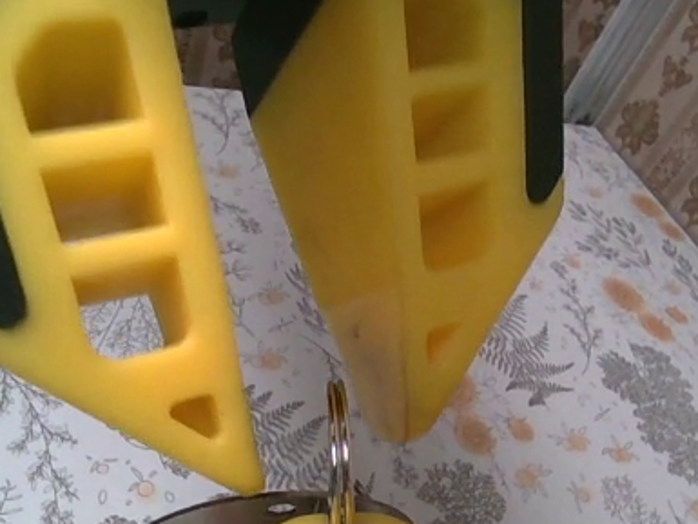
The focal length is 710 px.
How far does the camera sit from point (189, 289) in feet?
0.249

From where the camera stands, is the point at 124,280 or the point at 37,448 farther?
the point at 37,448

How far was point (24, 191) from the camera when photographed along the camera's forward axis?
0.223 feet

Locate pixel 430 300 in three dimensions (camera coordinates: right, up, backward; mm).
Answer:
(10, -5, -90)

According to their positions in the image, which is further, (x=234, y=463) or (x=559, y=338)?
(x=559, y=338)

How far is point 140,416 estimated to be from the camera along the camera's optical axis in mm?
77

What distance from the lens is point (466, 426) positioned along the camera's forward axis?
1.572 feet

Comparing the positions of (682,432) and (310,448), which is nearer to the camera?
(310,448)

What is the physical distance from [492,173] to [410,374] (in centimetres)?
2.8

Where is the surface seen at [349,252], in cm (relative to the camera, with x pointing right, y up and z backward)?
(0.0, 0.1, -9.9)

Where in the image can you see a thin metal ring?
(338, 428)

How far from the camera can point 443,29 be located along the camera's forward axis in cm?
8.9

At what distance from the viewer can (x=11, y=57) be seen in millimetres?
65

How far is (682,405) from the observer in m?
0.567

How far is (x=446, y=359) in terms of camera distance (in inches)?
3.67

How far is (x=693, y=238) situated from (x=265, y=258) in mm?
533

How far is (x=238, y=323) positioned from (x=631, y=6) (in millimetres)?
651

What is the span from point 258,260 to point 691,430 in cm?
36.0
